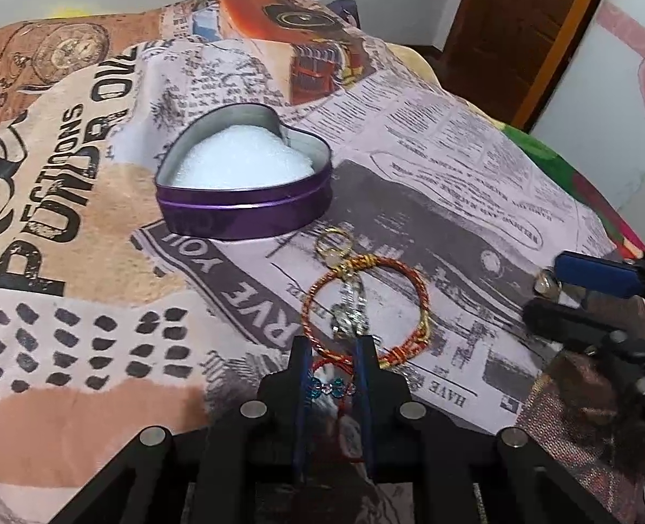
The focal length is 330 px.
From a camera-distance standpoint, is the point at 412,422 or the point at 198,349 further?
the point at 198,349

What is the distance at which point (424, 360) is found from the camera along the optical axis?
138 mm

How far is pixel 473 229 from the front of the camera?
0.187 metres

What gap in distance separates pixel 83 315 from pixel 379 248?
0.495 ft

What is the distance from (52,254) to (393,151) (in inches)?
9.07

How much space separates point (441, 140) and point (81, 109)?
12.40 inches

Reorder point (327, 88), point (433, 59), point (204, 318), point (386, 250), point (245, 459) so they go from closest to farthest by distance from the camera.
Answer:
point (245, 459) → point (204, 318) → point (386, 250) → point (327, 88) → point (433, 59)

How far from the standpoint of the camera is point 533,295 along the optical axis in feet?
0.525

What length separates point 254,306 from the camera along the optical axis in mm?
153

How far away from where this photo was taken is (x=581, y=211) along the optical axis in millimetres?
206

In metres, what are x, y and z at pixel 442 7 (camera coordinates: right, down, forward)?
(0.737, -1.614, 1.543)

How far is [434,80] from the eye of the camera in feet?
1.572

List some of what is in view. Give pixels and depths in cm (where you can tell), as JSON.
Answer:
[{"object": "beaded red-thread bracelet", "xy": [332, 389]}, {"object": "purple heart-shaped tin", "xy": [248, 174], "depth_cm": 18.4}, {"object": "red-and-gold cord bracelet", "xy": [367, 309]}, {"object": "small gold ring", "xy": [335, 242]}, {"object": "brown door", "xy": [524, 6], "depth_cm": 112.2}]

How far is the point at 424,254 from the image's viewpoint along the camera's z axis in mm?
175

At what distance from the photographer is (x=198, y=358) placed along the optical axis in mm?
114

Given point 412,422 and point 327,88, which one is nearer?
point 412,422

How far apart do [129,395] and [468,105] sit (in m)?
0.392

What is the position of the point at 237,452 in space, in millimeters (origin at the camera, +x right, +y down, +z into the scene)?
(-19, 42, 63)
